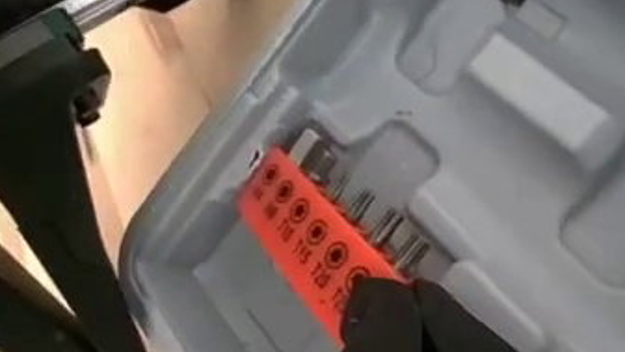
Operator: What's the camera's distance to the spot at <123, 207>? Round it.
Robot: 18 cm
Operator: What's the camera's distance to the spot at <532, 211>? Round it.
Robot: 11 cm
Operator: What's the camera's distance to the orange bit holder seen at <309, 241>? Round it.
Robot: 13 cm
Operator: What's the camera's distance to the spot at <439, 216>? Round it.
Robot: 12 cm
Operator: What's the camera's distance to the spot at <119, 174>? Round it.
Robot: 18 cm
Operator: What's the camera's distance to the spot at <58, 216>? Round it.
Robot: 13 cm
